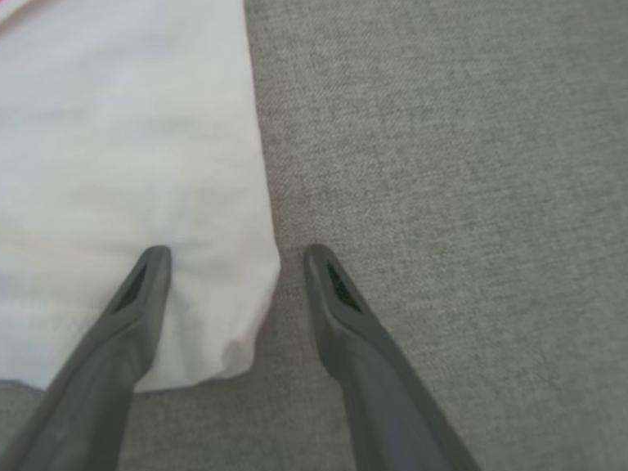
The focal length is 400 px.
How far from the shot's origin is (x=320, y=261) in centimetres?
9.2

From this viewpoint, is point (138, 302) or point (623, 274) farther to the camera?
point (623, 274)

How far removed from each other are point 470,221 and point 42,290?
10.2 cm

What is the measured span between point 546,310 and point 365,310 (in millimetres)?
45

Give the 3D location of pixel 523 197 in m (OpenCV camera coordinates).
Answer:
(0.051, -0.009, 0.107)

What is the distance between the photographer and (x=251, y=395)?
0.088 m

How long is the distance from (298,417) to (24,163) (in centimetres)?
9.0

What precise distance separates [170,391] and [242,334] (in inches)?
0.83

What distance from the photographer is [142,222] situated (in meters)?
0.093

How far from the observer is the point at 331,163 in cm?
10.1

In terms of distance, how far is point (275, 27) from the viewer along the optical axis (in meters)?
0.108

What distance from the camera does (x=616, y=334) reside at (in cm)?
10.1

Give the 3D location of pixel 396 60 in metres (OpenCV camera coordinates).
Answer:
(0.022, -0.046, 0.111)

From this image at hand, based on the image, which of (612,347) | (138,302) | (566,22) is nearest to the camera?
(138,302)

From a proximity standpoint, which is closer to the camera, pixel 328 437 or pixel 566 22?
pixel 328 437

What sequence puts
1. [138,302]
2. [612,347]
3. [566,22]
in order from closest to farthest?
[138,302] → [612,347] → [566,22]

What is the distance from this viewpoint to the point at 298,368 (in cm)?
9.1

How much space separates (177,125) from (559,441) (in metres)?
0.112

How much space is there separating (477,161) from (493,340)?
0.044 m

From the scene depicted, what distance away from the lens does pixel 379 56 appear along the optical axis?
11.1 cm

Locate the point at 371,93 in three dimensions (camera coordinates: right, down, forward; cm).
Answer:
(1.4, -3.7, 10.8)

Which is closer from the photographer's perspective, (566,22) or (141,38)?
(141,38)

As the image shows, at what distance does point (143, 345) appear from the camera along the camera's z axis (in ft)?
0.250
